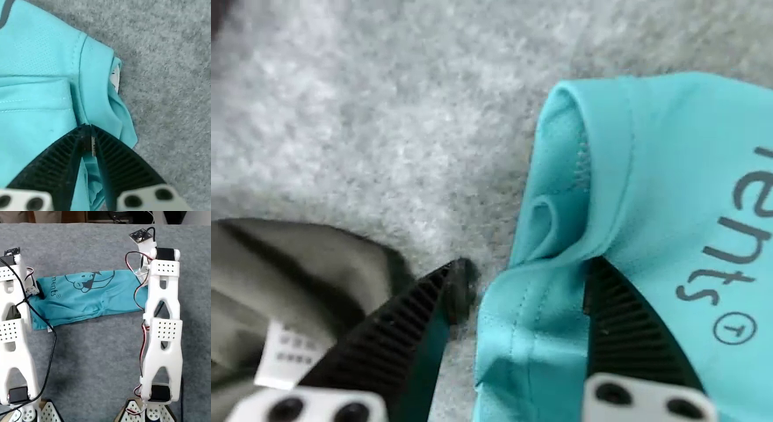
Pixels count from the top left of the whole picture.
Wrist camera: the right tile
The camera sees the olive shirt at (300, 273) at a depth of 104 mm.
The camera sees pixel (515, 166) at a depth of 106 mm.
The camera sees pixel (682, 280) at a depth of 116 mm.
